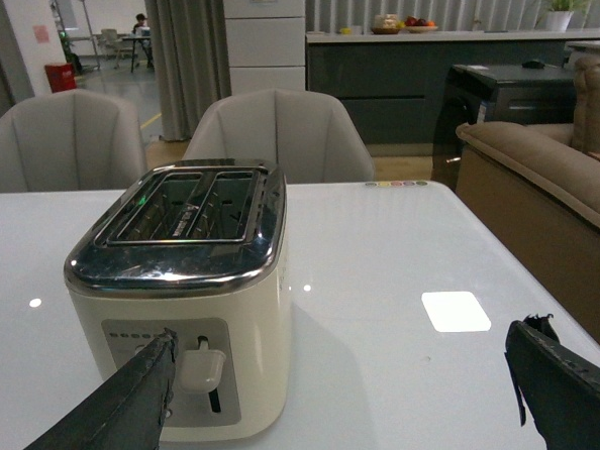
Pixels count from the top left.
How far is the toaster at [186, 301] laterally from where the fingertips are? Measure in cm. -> Left by 7.4 cm
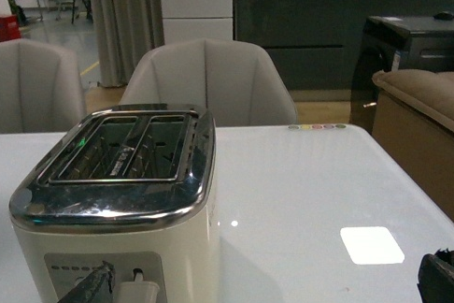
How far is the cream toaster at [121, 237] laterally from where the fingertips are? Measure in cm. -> Left by 7.4 cm
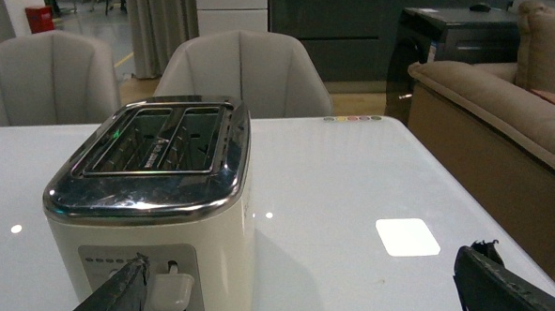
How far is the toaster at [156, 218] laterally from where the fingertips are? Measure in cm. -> Left by 7.4 cm
